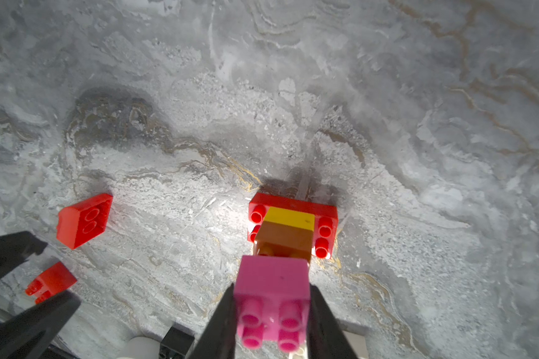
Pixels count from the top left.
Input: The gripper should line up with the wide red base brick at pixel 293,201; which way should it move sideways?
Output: Right
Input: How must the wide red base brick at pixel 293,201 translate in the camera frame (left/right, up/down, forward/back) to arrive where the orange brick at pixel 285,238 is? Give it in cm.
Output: 1cm left, 2cm down, 4cm back
